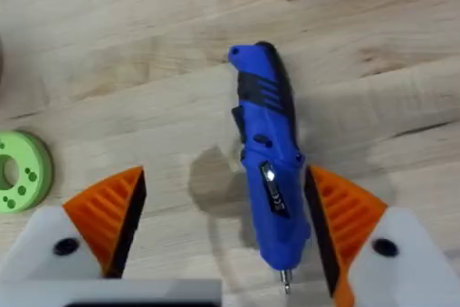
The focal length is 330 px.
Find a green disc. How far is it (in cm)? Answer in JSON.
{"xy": [10, 145], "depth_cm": 34.8}
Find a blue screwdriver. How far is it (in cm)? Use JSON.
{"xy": [263, 113], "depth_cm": 28.5}
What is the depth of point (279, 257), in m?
0.280
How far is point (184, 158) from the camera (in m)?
0.337
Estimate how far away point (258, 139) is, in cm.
28.5
